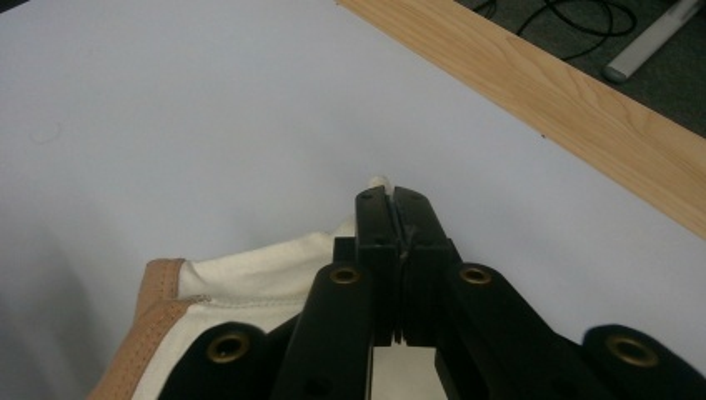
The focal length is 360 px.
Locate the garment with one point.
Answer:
[257,279]

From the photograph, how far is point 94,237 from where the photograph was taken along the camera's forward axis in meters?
0.210

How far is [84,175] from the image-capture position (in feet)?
0.757

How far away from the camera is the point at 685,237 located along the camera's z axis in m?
0.203

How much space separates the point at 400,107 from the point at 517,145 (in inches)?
3.18

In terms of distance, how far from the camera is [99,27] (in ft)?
0.982

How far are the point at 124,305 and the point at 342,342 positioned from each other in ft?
0.600

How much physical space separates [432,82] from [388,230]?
0.668 ft

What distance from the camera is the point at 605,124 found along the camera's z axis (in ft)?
0.879

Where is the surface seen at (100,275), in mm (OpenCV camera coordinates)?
(-140, 42, 199)

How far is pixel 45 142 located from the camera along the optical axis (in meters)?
0.245

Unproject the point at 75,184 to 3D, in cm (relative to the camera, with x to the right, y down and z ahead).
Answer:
(-17.6, -1.0, 22.8)

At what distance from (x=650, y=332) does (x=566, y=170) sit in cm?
9.7

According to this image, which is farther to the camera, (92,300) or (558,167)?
(558,167)

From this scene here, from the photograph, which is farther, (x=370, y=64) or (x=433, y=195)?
(x=370, y=64)

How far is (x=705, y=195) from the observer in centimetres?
23.8

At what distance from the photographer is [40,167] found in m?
0.235

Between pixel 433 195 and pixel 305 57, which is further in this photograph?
pixel 305 57
